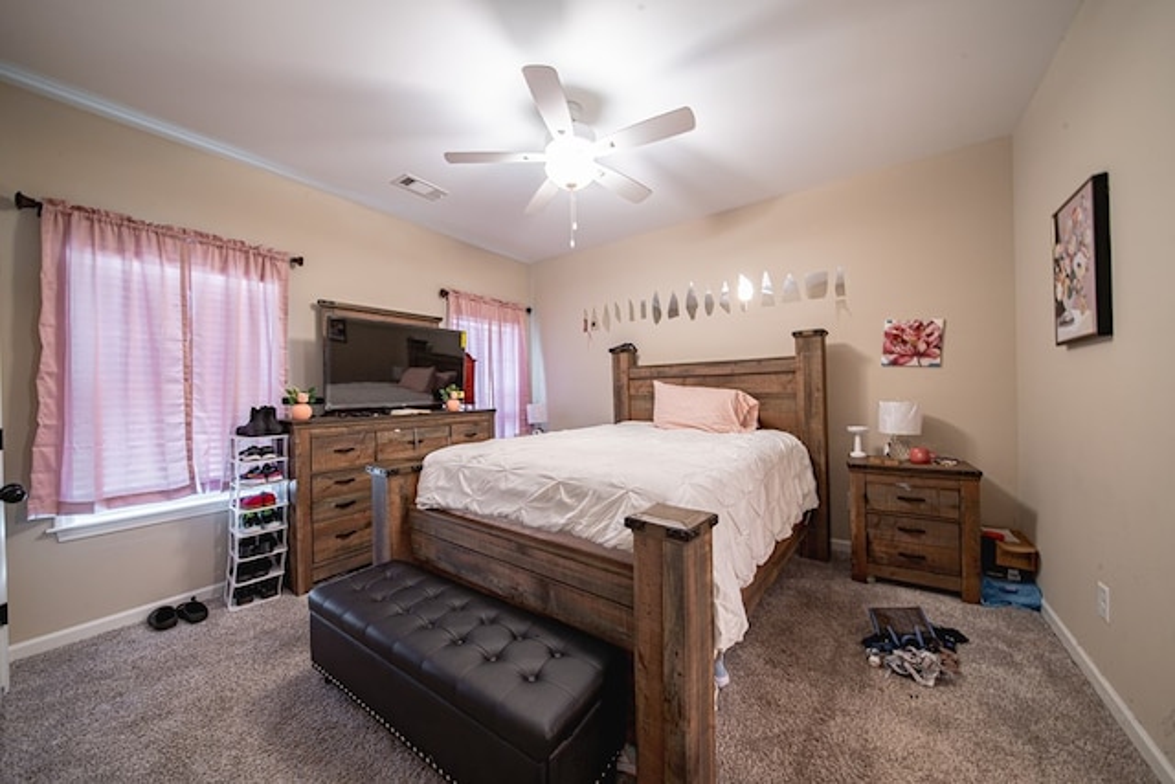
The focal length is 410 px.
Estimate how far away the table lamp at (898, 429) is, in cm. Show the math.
Edges: (900, 400), (900, 459)
Physical span ≈ 36.3 cm
Span in pixels = 459 − 400 = 59 px
Depth = focal length × physical span ÷ span in pixels = 410 × 36.3 ÷ 59 = 252.3 cm
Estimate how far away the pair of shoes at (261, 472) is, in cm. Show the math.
Edges: (238, 477), (284, 470)
Physical span ≈ 28.8 cm
Span in pixels = √((284 − 238)² + (477 − 470)²) = 47 px
Depth = focal length × physical span ÷ span in pixels = 410 × 28.8 ÷ 47 = 251.2 cm
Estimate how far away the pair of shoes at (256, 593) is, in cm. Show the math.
Edges: (232, 598), (280, 584)
Physical span ≈ 30.7 cm
Span in pixels = √((280 − 232)² + (598 − 584)²) = 50 px
Depth = focal length × physical span ÷ span in pixels = 410 × 30.7 ÷ 50 = 251.7 cm
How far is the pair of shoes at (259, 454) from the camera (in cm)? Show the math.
Edges: (236, 455), (276, 450)
Physical span ≈ 24.8 cm
Span in pixels = √((276 − 236)² + (455 − 450)²) = 40 px
Depth = focal length × physical span ÷ span in pixels = 410 × 24.8 ÷ 40 = 254.2 cm
